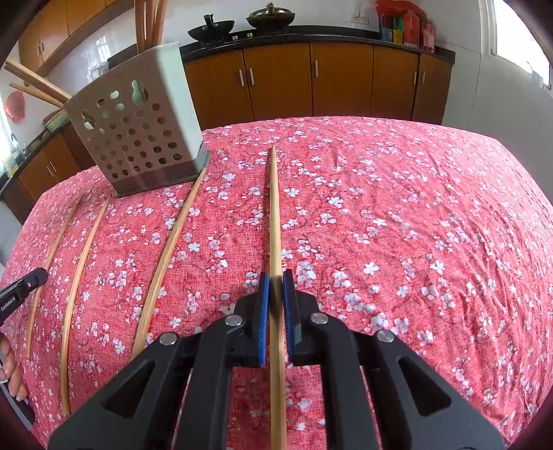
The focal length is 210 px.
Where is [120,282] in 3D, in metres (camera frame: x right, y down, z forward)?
(-0.129, 0.047, 0.137)

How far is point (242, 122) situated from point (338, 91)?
0.645 m

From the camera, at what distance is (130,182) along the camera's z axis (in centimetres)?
20.3

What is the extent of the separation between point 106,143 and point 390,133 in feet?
1.171

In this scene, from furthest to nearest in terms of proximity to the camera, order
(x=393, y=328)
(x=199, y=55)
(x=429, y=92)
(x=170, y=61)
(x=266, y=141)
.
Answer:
1. (x=429, y=92)
2. (x=199, y=55)
3. (x=266, y=141)
4. (x=170, y=61)
5. (x=393, y=328)

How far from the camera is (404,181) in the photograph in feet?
0.601

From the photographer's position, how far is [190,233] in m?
0.165

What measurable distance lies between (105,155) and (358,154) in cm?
28.3

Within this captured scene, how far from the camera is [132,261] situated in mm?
151

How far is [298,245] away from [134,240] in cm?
14.8

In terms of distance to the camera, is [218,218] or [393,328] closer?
[393,328]

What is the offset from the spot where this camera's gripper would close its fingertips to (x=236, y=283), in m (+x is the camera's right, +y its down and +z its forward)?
(-0.027, 0.001, 0.004)

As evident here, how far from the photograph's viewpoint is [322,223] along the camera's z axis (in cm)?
15.9

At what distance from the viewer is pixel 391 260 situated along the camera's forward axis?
13.1cm

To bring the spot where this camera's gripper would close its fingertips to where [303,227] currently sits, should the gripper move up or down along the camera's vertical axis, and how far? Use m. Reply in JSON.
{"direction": "up", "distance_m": 0.035}

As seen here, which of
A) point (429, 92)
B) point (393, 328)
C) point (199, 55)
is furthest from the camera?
point (429, 92)

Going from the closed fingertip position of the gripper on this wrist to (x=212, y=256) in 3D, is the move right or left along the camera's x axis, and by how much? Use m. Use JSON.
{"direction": "left", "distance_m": 0.047}

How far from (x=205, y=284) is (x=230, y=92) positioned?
4.148 feet

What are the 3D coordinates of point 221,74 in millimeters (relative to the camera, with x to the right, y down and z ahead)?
(-315, -860, 970)

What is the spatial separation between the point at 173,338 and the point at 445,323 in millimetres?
151

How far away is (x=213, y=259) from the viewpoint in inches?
5.78

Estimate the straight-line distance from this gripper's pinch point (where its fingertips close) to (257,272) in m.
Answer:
0.017

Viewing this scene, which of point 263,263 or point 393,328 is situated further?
point 263,263

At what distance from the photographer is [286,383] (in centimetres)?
9.1

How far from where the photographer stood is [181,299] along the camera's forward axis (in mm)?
127

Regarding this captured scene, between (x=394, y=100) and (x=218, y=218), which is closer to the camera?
(x=218, y=218)

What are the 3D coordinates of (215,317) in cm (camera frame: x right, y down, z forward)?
(-3.8, 5.7, 11.9)
